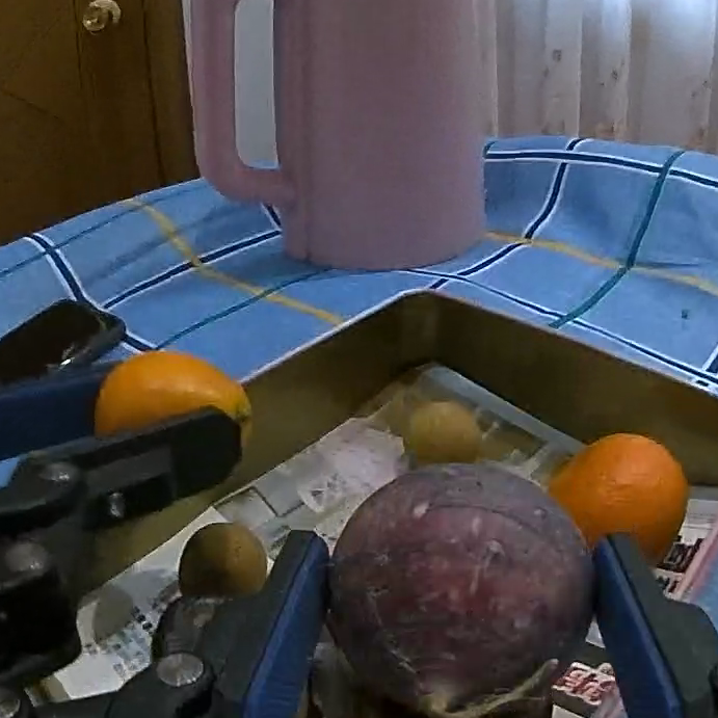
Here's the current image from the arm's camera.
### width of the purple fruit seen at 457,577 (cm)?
4.5 centimetres

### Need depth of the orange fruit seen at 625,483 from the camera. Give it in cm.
16.5 centimetres

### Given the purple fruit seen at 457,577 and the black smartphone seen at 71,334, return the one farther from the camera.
The black smartphone

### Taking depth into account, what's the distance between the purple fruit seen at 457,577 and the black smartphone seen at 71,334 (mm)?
304 millimetres

